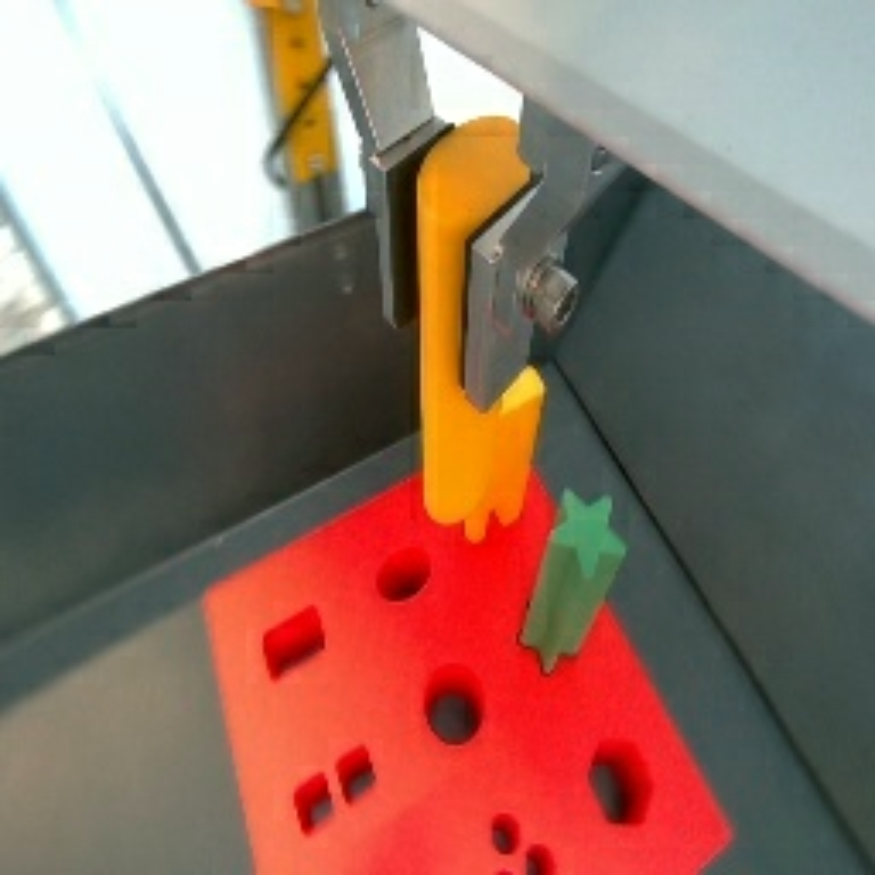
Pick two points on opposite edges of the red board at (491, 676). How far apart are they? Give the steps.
Physical size ≈ 25.6 cm
Edges: (220, 676), (647, 676)
Apparent size = 647 - 220 = 427 px
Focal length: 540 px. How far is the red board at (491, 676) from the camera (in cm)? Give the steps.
Depth = focal length · physical size / apparent size = 540 · 25.6 / 427 = 32.4 cm
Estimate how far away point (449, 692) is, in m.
0.346
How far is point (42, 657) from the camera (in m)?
0.371
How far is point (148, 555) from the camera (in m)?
0.395
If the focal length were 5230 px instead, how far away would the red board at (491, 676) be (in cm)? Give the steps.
Depth = focal length · physical size / apparent size = 5230 · 25.6 / 427 = 313.6 cm
